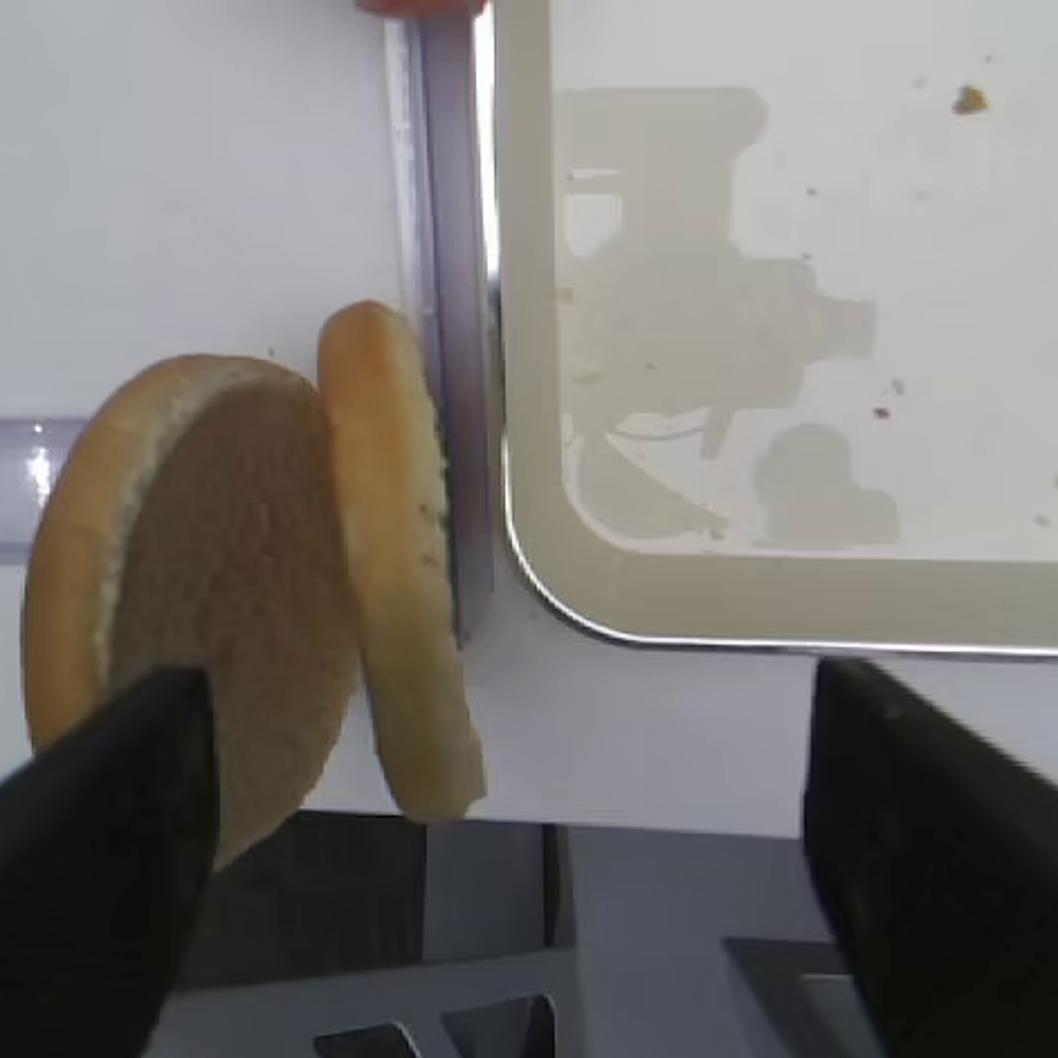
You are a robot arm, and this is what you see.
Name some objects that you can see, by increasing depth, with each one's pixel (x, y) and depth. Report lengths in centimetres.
bread slice: [391, 497], 15.5 cm
bread slice: [194, 522], 17.7 cm

